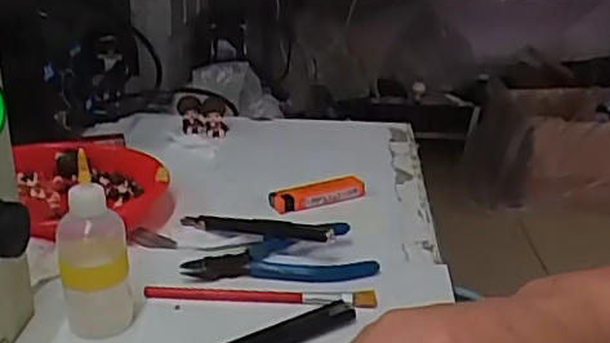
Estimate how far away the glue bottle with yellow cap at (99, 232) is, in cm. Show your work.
Edge pixels: (81, 148), (101, 338)
Actual span across the view: about 10.9 cm
Span in pixels = sqrt((101 - 81)^2 + (338 - 148)^2) = 191 px
Focal length: about 720 px
Depth = focal length * actual span / span in pixels = 720 * 10.9 / 191 = 41.1 cm
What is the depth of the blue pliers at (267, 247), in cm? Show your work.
Edge pixels: (180, 264), (380, 264)
Actual span across the view: about 13.6 cm
Span in pixels = 380 - 180 = 200 px
Depth = focal length * actual span / span in pixels = 720 * 13.6 / 200 = 49.0 cm
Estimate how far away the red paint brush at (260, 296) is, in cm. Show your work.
Edge pixels: (144, 295), (377, 299)
Actual span across the view: about 14.6 cm
Span in pixels = sqrt((377 - 144)^2 + (299 - 295)^2) = 233 px
Depth = focal length * actual span / span in pixels = 720 * 14.6 / 233 = 45.1 cm
